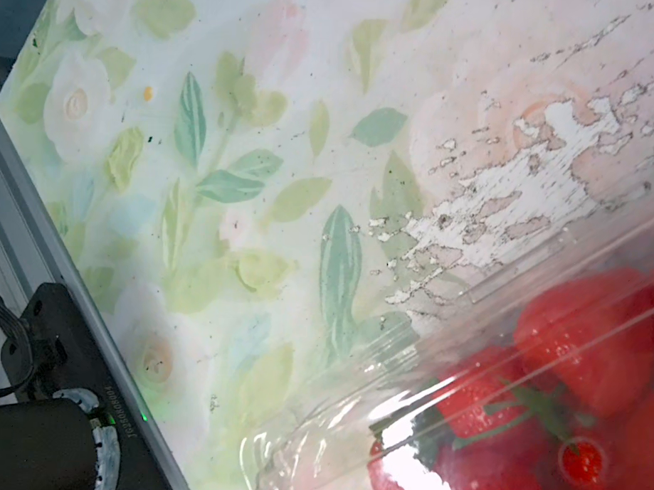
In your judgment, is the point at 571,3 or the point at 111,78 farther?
the point at 111,78

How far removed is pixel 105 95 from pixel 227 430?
8.10 inches

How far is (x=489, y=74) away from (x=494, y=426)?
0.428 feet

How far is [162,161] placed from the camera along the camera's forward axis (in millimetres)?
300

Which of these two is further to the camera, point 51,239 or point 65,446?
point 51,239

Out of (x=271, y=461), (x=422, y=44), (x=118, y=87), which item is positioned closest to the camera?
(x=422, y=44)

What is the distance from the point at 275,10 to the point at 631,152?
0.606 ft

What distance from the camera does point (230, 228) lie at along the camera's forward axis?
0.871ft

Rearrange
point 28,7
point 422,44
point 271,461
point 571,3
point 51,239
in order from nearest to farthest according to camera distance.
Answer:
point 571,3 < point 422,44 < point 271,461 < point 51,239 < point 28,7

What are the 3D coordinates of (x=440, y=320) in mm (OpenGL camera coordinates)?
(48, -30, -192)

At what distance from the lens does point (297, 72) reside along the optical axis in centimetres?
25.1

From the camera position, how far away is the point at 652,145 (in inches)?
6.06

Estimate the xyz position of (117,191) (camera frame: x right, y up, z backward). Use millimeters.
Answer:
(-118, 26, -321)

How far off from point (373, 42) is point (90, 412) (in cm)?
23.3

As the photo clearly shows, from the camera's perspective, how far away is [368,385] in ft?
0.681

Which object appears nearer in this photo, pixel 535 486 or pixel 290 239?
pixel 535 486

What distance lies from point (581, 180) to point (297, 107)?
0.456ft

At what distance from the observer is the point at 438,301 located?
0.634ft

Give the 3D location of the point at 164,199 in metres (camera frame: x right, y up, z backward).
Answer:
(-0.086, 0.021, -0.297)

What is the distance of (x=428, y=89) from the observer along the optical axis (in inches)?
8.20

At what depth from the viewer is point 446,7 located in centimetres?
20.8

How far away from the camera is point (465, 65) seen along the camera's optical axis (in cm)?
20.0

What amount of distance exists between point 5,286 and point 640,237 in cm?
39.2
